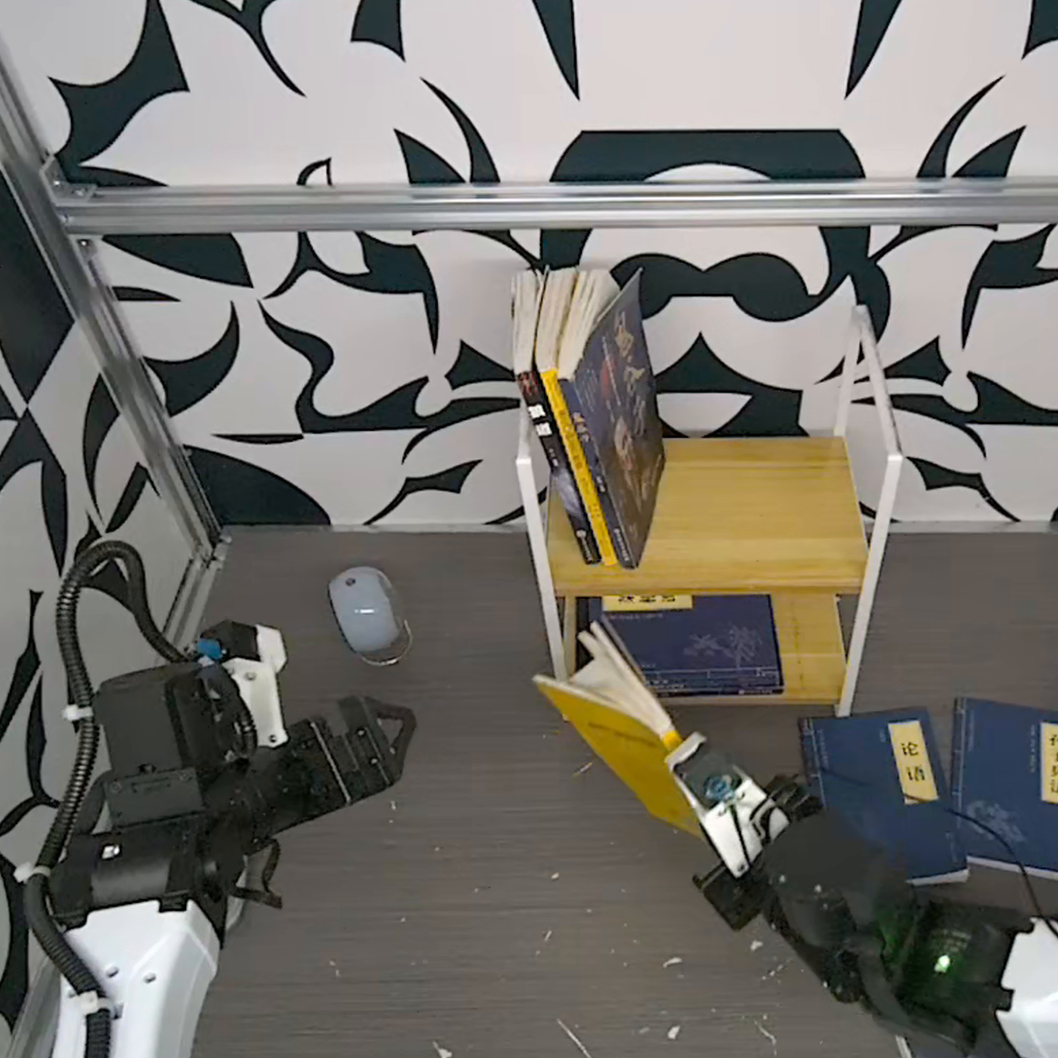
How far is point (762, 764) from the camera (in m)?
1.030
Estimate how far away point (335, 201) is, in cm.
96.5
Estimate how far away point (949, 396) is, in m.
1.154
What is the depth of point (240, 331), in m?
1.081
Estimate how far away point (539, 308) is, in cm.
82.6
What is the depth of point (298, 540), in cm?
126.9
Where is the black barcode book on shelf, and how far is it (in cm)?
(526, 287), 84.7 cm
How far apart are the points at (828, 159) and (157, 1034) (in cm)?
87.1
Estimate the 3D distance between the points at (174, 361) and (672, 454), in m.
0.555
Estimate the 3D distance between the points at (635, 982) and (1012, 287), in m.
0.780
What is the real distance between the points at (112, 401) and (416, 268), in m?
0.368
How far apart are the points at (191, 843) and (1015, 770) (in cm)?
77.2
